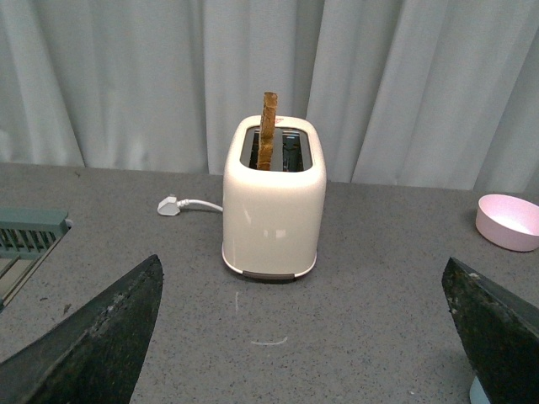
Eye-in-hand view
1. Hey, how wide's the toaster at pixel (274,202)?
12 cm
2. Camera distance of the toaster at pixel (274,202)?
39 cm
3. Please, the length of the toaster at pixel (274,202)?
25 cm
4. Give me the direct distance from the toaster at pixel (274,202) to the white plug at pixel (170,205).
26 cm
